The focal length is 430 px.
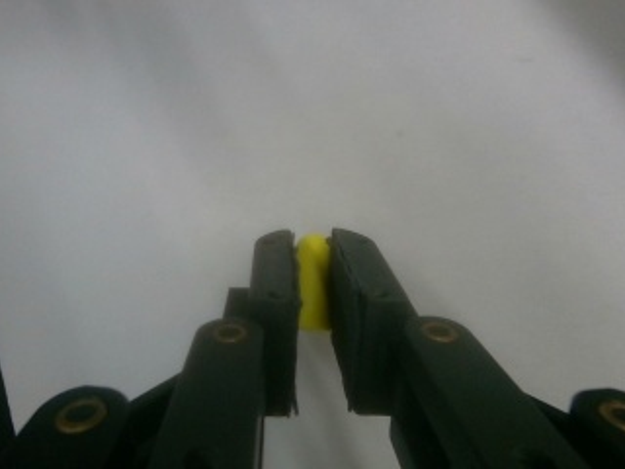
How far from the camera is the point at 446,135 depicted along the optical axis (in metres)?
0.147

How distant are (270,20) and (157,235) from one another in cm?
9.3

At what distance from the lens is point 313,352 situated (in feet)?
0.402

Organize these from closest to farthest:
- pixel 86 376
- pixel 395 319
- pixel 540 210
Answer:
1. pixel 395 319
2. pixel 86 376
3. pixel 540 210

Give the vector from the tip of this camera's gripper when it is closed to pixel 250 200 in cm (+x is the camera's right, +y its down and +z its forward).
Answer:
(-1.8, -1.8, 2.4)

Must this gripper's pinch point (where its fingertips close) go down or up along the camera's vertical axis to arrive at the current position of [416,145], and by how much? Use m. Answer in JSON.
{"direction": "up", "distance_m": 0.036}

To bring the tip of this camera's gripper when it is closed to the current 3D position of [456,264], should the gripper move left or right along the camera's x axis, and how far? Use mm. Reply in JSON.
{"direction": "right", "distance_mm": 45}

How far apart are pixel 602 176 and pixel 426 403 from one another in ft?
0.400

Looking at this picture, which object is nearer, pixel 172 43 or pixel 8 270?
pixel 8 270

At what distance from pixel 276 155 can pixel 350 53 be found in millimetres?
49

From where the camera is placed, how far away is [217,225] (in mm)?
134

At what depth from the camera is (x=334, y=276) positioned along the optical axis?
8.9cm

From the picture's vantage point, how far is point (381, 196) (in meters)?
0.139

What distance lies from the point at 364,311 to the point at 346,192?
7.1 centimetres

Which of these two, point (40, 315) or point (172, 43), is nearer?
point (40, 315)

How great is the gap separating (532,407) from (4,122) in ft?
0.573

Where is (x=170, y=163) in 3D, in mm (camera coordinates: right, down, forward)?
(-48, -24, 140)

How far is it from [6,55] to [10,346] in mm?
111

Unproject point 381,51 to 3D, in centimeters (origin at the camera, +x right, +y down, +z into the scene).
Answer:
(2.5, -6.6, 15.7)

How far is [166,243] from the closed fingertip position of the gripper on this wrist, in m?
0.048

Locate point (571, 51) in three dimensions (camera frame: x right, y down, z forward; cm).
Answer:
(9.2, -6.5, 15.9)

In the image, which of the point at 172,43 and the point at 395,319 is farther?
the point at 172,43

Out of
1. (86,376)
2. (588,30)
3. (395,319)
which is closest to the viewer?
(395,319)

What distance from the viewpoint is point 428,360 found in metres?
0.063

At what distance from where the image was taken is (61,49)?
6.02 inches

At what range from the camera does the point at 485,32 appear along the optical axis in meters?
0.161

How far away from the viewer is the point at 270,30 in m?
0.158
